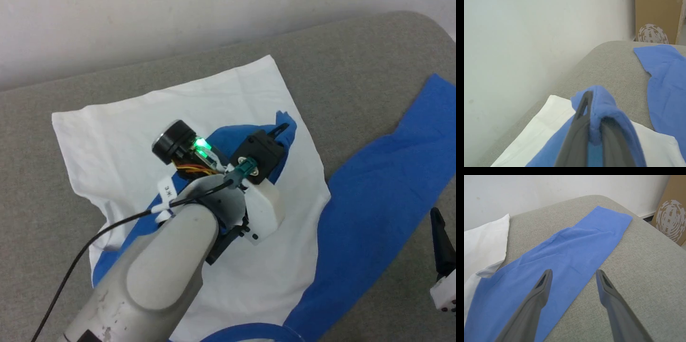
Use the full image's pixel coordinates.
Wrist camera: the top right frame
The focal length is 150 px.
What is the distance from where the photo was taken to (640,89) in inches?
11.87

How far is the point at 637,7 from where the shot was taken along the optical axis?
0.818 metres

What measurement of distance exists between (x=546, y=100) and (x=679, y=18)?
2.620 ft

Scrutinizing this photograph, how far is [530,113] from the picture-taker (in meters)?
0.372

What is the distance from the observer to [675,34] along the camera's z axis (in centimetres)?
77.1

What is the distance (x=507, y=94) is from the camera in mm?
469

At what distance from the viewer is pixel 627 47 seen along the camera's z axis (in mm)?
464

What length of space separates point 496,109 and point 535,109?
148 mm

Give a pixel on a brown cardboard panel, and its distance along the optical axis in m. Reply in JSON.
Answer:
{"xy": [657, 3], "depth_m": 0.728}

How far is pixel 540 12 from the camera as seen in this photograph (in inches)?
18.43

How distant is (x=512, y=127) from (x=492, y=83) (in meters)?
0.135

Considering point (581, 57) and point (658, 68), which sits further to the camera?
point (581, 57)

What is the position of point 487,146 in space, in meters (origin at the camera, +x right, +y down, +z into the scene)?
(-0.235, 0.171, 0.464)

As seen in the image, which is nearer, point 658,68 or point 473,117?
point 658,68

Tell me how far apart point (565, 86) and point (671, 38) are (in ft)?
2.480

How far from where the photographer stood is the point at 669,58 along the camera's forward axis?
0.351 m

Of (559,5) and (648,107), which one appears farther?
(559,5)

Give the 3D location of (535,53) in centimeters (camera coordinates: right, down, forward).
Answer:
(-12.3, -9.3, 49.6)
